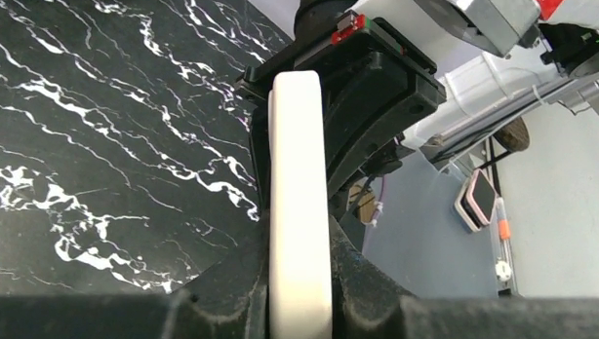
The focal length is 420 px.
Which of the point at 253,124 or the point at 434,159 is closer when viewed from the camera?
the point at 253,124

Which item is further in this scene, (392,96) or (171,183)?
(171,183)

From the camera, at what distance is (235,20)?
2.262 ft

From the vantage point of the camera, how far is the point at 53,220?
37.8cm

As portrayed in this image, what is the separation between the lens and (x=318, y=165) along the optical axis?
9.3 cm

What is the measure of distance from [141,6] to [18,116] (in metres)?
0.246

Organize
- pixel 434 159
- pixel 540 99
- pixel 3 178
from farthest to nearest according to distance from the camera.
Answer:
pixel 434 159 → pixel 540 99 → pixel 3 178

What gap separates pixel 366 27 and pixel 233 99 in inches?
16.94

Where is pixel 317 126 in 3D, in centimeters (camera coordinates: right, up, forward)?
(0.4, 1.0, 9.9)

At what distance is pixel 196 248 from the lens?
45.7cm

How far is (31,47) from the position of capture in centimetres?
44.0

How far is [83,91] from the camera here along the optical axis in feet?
1.493

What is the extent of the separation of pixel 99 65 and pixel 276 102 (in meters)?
0.451

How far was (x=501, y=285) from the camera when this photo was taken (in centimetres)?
86.7

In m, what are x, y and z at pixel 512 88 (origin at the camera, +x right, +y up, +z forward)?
(0.251, 0.096, 0.489)

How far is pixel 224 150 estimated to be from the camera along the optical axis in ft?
1.795

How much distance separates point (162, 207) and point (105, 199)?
0.191 feet

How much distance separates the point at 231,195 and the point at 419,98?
34.8 centimetres

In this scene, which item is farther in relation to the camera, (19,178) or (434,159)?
(434,159)

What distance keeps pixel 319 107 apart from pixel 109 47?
480 mm

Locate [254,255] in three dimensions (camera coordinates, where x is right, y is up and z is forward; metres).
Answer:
(-0.010, -0.020, 0.098)

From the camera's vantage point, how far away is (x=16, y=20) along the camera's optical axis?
441mm

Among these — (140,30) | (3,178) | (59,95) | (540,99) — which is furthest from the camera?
(540,99)
